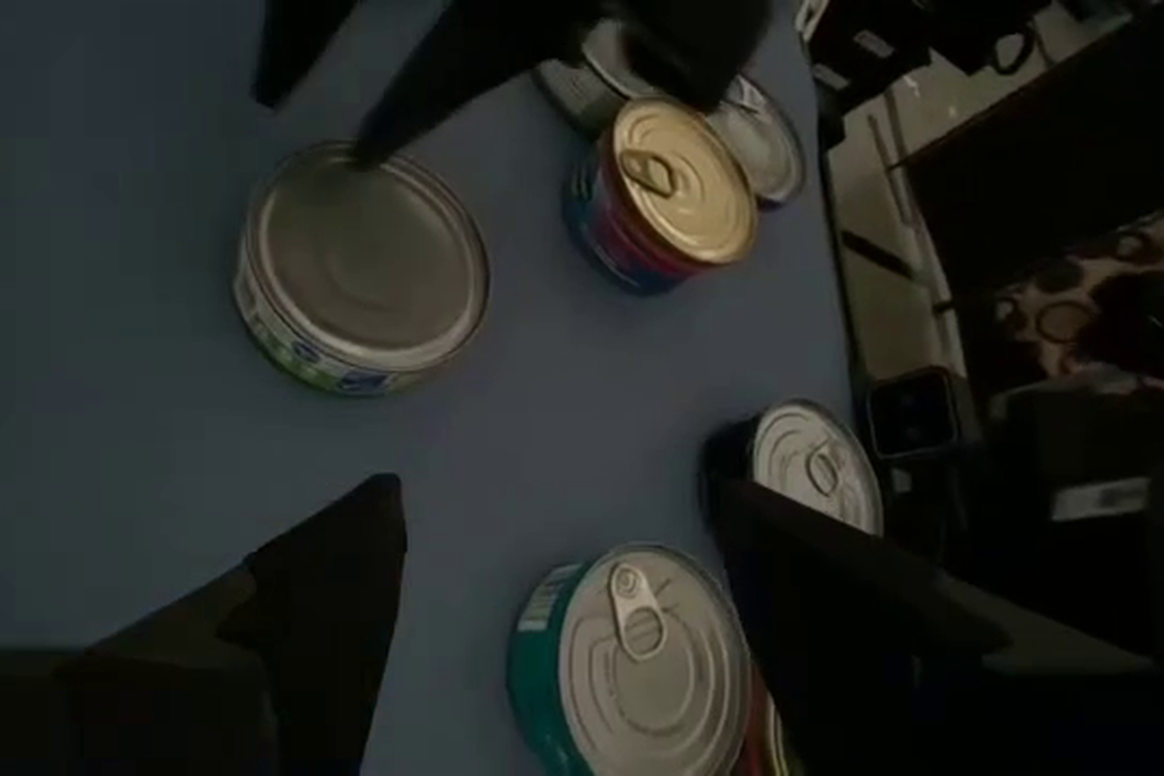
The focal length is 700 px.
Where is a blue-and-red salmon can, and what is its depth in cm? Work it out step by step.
Pixel: (658, 192)
Edges: (600, 141), (721, 263)
Span in pixels = sqrt((721 - 600)^2 + (263 - 141)^2) = 172 px
True span ≈ 7.5 cm
Depth = focal length * true span / span in pixels = 700 * 7.5 / 172 = 30.5 cm
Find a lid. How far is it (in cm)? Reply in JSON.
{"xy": [811, 464], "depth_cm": 31.1}
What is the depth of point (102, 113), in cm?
23.6
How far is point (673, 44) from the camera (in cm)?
16.7
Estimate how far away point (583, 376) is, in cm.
30.7
